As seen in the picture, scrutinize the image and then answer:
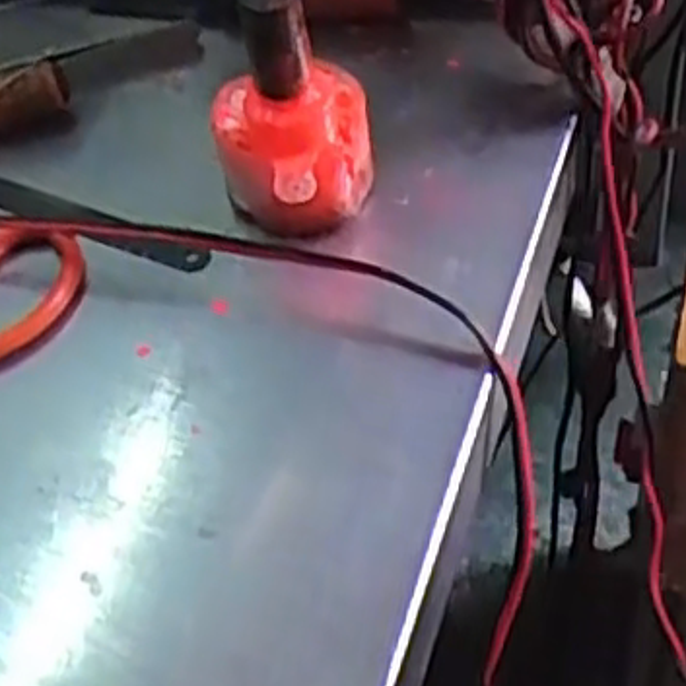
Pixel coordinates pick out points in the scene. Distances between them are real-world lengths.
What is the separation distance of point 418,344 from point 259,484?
6.7 centimetres

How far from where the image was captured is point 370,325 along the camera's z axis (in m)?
0.345

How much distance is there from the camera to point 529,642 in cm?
97.1

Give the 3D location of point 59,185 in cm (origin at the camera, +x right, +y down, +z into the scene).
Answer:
(-9.8, -5.4, 40.2)

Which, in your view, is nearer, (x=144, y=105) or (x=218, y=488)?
(x=218, y=488)

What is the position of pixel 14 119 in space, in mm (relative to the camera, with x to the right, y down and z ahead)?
(-117, -79, 413)

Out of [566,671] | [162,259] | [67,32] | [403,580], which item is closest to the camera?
[403,580]

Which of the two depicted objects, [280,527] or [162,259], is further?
[162,259]

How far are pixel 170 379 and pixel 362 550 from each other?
0.079 meters

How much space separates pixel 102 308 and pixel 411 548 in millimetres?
131

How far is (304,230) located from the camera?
36.8cm

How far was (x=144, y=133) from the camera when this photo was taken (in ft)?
1.364

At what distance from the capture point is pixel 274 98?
0.336m

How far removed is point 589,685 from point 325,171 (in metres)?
0.745

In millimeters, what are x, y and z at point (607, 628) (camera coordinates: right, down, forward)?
(213, 229, 964)

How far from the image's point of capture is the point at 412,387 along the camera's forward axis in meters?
0.329

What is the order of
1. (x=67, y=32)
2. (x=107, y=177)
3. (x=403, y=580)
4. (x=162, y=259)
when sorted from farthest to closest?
(x=67, y=32) → (x=107, y=177) → (x=162, y=259) → (x=403, y=580)

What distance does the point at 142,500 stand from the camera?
0.306m

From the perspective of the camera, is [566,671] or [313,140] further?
[566,671]

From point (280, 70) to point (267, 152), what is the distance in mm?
30

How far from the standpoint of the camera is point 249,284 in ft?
1.149

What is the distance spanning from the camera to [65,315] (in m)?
0.361

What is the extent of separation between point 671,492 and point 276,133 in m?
0.266
